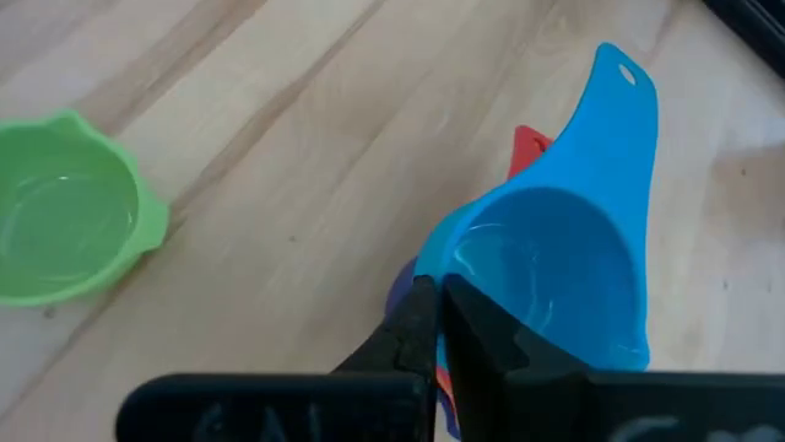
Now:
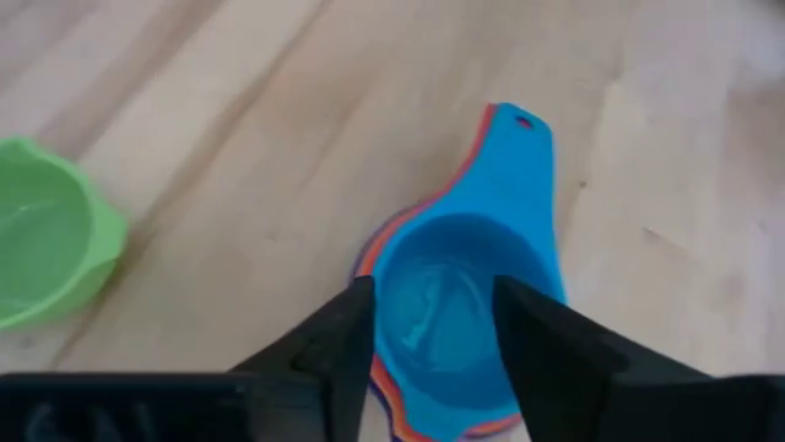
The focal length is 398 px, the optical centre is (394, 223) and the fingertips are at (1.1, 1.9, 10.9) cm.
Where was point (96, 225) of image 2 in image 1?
[140, 210]
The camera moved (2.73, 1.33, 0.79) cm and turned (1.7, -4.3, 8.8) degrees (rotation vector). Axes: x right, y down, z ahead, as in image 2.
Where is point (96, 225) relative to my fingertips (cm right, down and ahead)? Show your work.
In image 1: (140, 210)
Lens distortion: small
With the camera's turn undone = (140, 210) rotated by (-1.7, 4.3, -8.8) degrees = (182, 257)
Shift in x = 182 − 96 = 86 px
Pixels from centre = 182 − 394 = -212 px
Depth = (focal length × move right − pixels from centre × move ahead) / shift = (398 × 2.73 − (-212) × 0.79) / 86 = (1086.54 − (-167.48)) / 86 = 1254.02 / 86 = 14.6 cm
Right of the camera ≈ -11.1 cm
Down from the camera ≈ 0.0 cm
From the fingertips = (right, down, depth) − fingertips = (-11.1, 0.0, 14.6) − (1.1, 1.9, 10.9) = (-12.2, -1.9, 3.7) cm
Between the fingers? no
